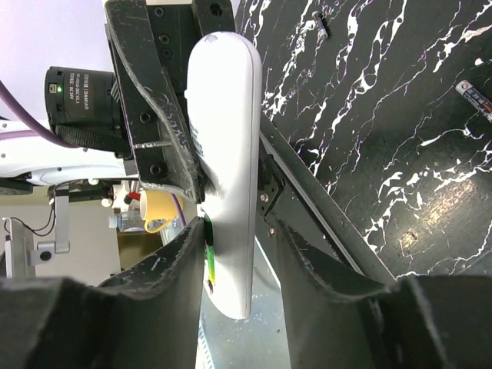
Sideways distance, fingertips to the reddish battery at column 477, row 97?
A: 0.19 metres right B: 0.19 metres left
Answer: A
How far to go forward till I'm level with the reddish battery at column 477, row 97?
A: 0.13 metres B: 0.09 metres C: 0.20 metres
Answer: A
